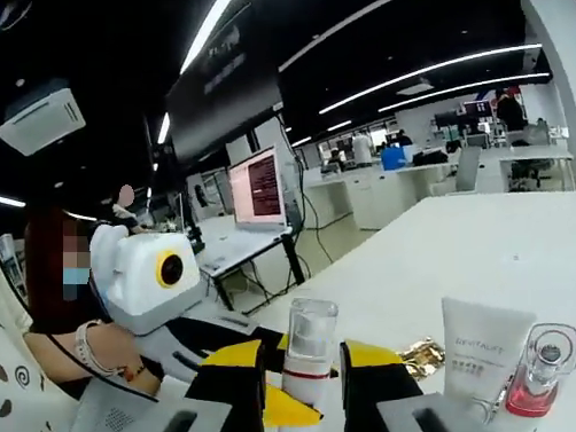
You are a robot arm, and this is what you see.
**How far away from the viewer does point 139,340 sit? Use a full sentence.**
From where the picture was taken, point 139,340 is about 130 millimetres away.

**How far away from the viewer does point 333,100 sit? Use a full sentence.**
From where the picture was taken, point 333,100 is about 4742 millimetres away.

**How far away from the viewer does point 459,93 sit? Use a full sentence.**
From where the picture was taken, point 459,93 is about 4019 millimetres away.

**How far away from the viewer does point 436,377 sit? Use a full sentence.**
From where the picture was taken, point 436,377 is about 209 millimetres away.

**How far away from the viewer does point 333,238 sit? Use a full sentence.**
From where the picture was taken, point 333,238 is about 3184 millimetres away.

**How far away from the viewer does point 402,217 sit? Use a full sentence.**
From where the picture was taken, point 402,217 is about 874 millimetres away.

